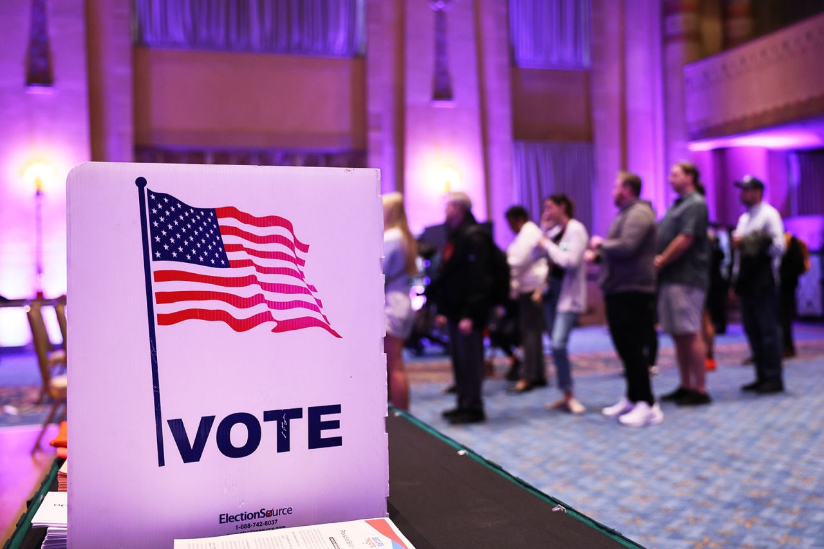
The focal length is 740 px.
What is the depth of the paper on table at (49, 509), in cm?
97.5
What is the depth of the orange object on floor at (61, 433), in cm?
124.6
